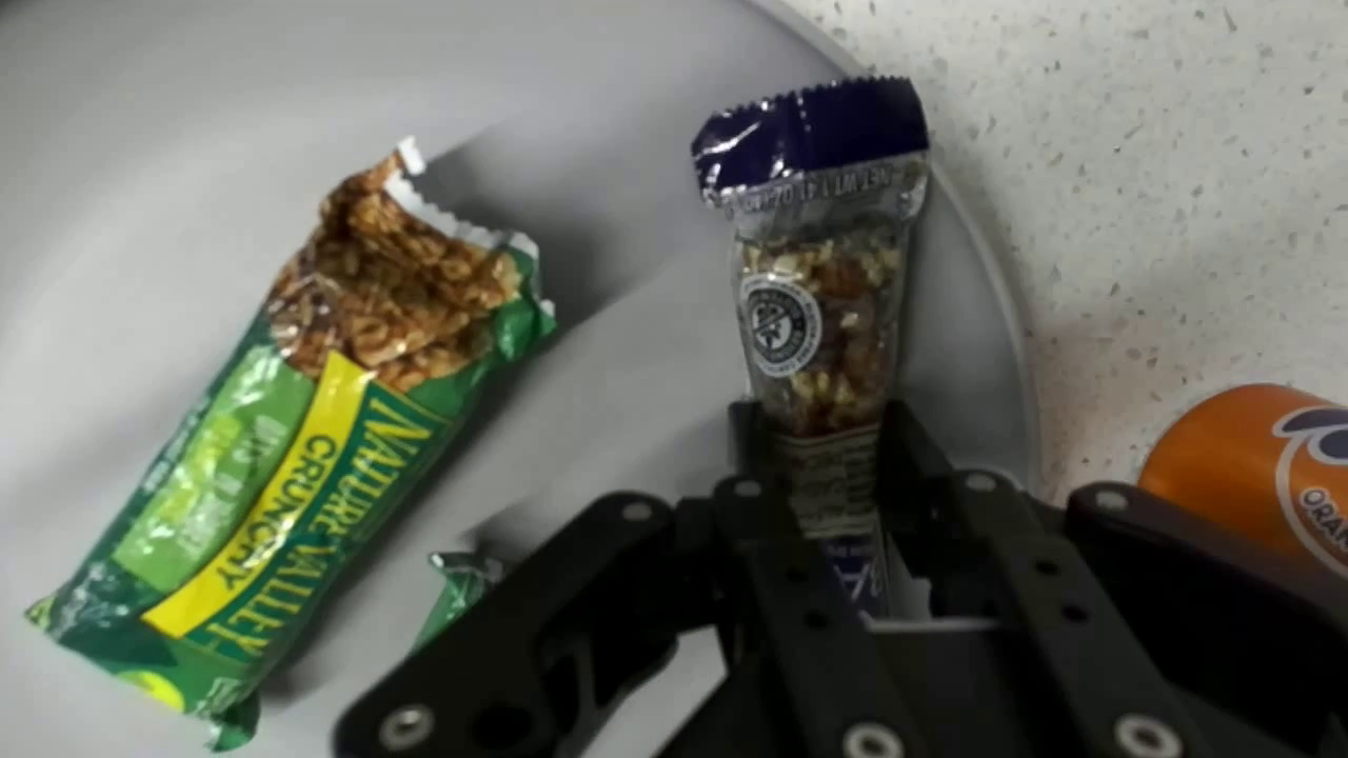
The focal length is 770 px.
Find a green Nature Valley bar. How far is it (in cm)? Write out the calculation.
Pixel: (306, 464)
Opposite edges: (215, 377), (395, 514)
Span in pixels = sqrt((395 - 215)^2 + (514 - 377)^2) = 226 px
Physical span ≈ 4.1 cm
Distance = focal length * physical span / span in pixels = 770 * 4.1 / 226 = 14.0 cm
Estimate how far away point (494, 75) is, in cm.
15.0
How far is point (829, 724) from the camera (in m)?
0.07
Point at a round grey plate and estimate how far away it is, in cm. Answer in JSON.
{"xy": [611, 380], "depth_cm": 17.2}
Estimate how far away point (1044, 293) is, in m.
0.18
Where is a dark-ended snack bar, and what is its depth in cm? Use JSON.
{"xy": [821, 326], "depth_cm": 14.2}
